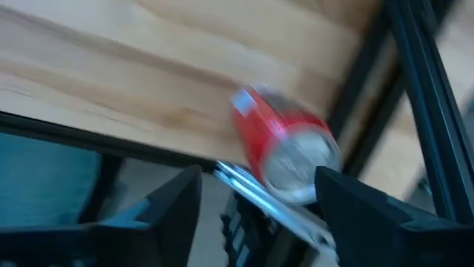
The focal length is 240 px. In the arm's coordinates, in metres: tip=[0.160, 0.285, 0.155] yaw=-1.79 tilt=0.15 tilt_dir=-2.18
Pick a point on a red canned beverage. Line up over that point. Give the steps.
Red canned beverage: pixel (290, 144)
Spot straight below the gripper: (230, 90)
Error right in the picture ≈ 0.026 m
Error up in the picture ≈ -0.007 m
Picture right, in the arm's axes = (cos(yaw), sin(yaw)) = (cos(-1.79), sin(-1.79)) = (-0.217, -0.976)
Picture up, in the arm's axes = (-sin(yaw), cos(yaw)) = (0.976, -0.217)
Move = error right * picture right + error up * picture up = 0.026 * (-0.217, -0.976) + (-0.007) * (0.976, -0.217) = (-0.012, -0.024) m
Goal = tip + move = (0.160, 0.285) + (-0.012, -0.024) = (0.148, 0.261) m
Length of the move = sqrt((-0.012)^2 + (-0.024)^2) = 0.027 m
Lined up already (within 0.02 m)? 0.027 >= 0.02, so no
